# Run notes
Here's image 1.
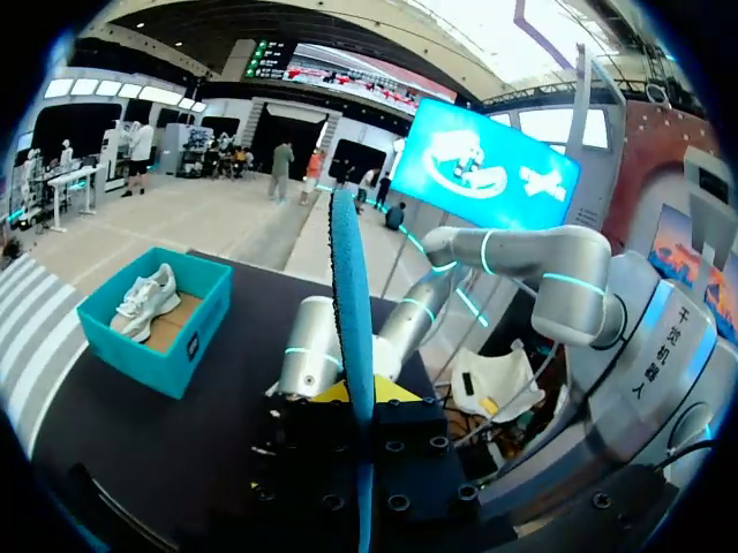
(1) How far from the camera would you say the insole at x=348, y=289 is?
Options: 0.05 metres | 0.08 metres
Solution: 0.08 metres
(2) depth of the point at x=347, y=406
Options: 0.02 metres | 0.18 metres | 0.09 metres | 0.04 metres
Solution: 0.09 metres
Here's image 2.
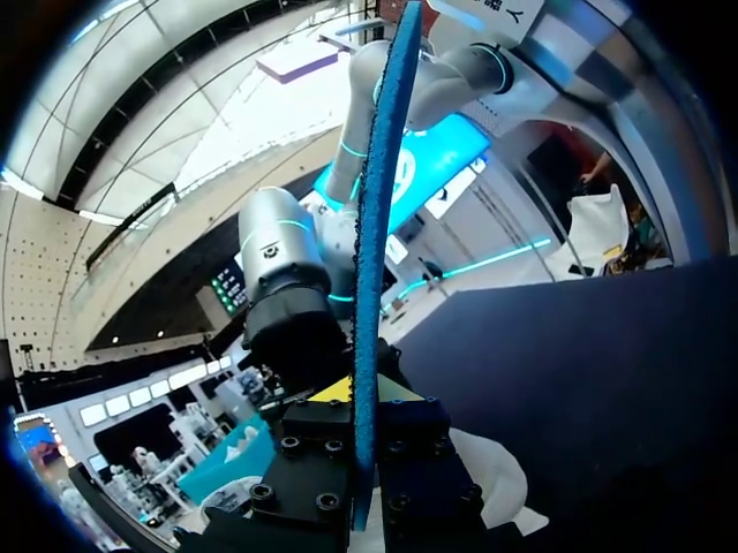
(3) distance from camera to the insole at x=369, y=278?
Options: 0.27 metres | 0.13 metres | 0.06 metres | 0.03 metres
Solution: 0.06 metres
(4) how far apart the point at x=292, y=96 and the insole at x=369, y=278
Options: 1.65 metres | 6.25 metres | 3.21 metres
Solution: 6.25 metres
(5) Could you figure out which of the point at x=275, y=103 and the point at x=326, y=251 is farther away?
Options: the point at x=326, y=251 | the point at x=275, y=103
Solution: the point at x=275, y=103
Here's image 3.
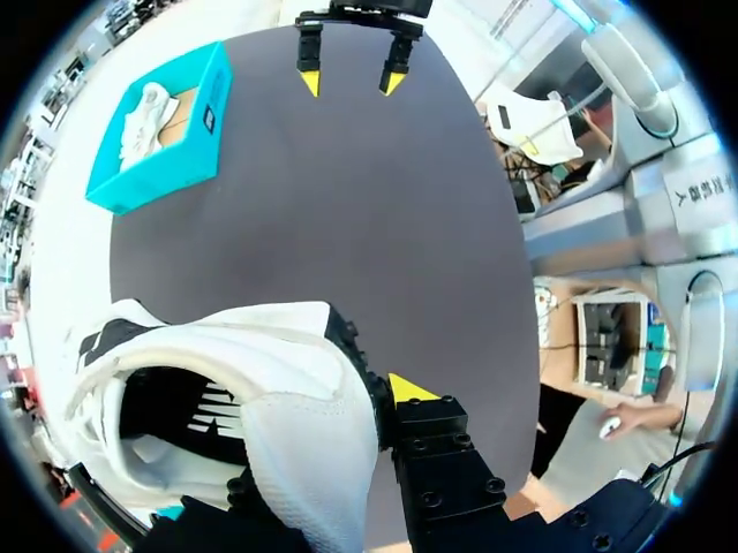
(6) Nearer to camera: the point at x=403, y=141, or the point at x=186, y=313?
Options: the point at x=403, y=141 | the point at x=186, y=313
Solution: the point at x=186, y=313
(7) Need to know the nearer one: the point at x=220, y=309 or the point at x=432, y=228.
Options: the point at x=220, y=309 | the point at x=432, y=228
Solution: the point at x=220, y=309
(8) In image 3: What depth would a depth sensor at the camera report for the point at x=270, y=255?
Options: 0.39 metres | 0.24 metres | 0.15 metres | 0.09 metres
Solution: 0.39 metres
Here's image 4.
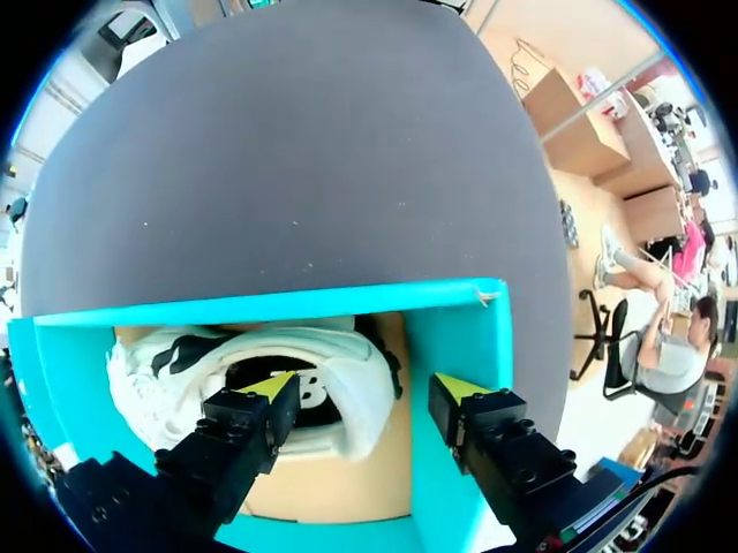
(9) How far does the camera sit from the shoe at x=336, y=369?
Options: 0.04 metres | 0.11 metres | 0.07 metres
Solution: 0.11 metres
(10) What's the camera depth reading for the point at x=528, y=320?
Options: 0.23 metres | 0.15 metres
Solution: 0.23 metres
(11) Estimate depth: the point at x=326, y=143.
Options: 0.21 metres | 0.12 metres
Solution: 0.21 metres
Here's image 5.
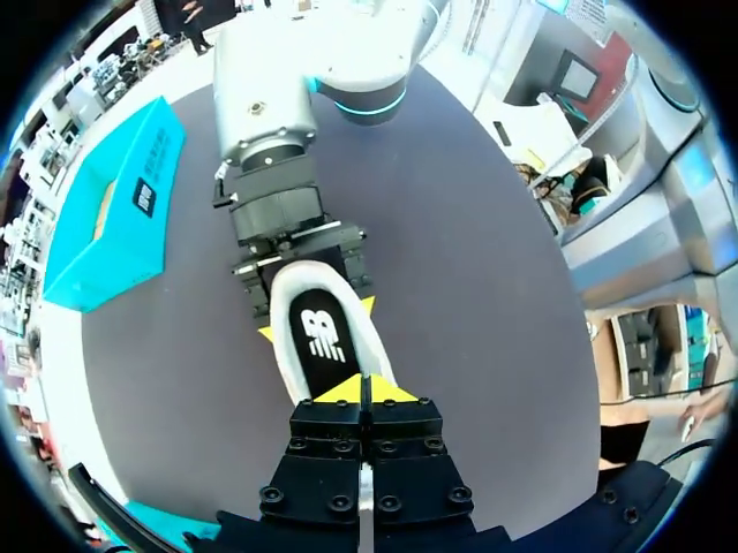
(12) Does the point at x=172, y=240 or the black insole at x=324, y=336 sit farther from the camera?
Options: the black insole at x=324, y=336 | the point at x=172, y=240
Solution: the point at x=172, y=240
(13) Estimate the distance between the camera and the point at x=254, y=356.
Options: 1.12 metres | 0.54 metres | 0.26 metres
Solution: 0.26 metres
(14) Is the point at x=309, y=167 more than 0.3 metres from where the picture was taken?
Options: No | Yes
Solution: No
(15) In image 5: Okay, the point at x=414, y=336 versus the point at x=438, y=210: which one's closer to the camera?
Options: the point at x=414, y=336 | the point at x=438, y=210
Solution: the point at x=414, y=336
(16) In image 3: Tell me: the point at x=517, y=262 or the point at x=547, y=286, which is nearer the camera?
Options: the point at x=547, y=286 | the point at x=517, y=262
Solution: the point at x=517, y=262
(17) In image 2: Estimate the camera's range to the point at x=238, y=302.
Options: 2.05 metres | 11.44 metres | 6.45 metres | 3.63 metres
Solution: 6.45 metres
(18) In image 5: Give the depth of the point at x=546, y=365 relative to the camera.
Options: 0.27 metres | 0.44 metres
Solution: 0.27 metres
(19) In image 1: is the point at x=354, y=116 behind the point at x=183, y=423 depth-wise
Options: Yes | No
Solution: Yes
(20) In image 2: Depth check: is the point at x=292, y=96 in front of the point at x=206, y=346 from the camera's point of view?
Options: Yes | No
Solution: Yes
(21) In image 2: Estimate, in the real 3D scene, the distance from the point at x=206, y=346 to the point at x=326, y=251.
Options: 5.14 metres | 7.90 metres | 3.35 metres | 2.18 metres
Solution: 7.90 metres
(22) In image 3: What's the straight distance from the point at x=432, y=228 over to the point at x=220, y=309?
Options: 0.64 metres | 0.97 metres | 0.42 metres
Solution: 0.42 metres
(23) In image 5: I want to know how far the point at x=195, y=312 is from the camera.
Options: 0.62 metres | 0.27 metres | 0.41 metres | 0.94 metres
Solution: 0.27 metres
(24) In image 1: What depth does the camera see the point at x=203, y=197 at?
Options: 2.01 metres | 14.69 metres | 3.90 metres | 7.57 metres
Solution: 3.90 metres
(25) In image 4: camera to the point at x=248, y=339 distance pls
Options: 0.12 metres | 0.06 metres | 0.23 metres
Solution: 0.12 metres
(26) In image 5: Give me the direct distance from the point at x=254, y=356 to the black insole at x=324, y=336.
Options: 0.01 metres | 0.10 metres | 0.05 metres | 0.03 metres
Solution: 0.10 metres
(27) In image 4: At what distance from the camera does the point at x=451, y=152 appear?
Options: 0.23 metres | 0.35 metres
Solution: 0.23 metres
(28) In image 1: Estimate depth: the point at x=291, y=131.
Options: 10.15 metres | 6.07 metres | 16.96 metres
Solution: 6.07 metres
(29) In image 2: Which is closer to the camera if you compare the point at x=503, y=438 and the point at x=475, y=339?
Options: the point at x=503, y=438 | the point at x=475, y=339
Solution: the point at x=503, y=438
